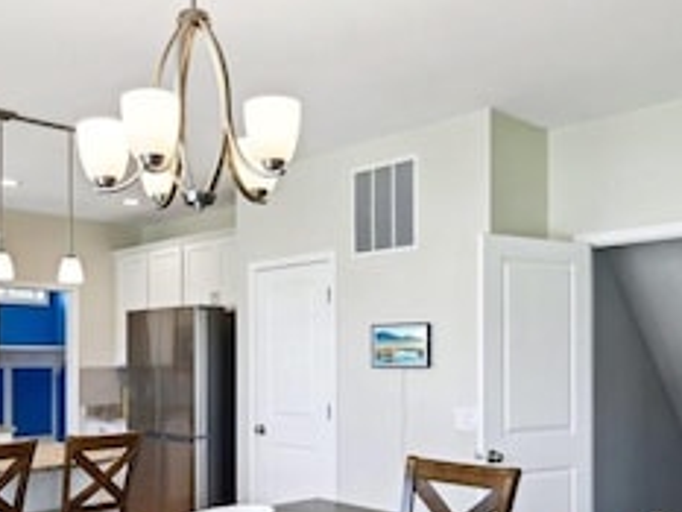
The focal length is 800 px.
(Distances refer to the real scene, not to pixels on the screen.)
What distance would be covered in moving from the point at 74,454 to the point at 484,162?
2451 millimetres

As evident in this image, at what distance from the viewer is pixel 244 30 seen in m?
3.14

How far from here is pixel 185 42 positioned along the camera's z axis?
6.64 ft

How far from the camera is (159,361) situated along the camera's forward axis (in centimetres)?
556

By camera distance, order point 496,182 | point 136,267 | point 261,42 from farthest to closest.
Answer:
point 136,267, point 496,182, point 261,42

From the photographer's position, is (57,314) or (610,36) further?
(57,314)

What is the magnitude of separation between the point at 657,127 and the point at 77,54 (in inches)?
110

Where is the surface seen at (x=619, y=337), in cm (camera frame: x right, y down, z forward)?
(162, 52, 502)

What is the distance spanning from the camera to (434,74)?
3709mm

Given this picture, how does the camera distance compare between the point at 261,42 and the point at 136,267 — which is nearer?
the point at 261,42

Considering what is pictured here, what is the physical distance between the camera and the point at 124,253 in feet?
22.8

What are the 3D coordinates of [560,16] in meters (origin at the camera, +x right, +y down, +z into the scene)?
(0.77, -0.86, 3.16)

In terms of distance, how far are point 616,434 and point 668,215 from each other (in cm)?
146

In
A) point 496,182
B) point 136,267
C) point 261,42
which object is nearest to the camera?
point 261,42

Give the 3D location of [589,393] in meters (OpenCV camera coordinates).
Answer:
(1.26, 0.74, 4.32)

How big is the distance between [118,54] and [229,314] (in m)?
2.59

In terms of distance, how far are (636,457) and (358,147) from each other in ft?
8.39

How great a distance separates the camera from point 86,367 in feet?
22.3

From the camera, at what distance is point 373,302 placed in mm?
4602

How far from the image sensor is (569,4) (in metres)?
3.06

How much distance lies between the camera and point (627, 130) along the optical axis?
4352 millimetres

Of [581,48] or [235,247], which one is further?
[235,247]

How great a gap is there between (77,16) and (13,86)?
34.6 inches
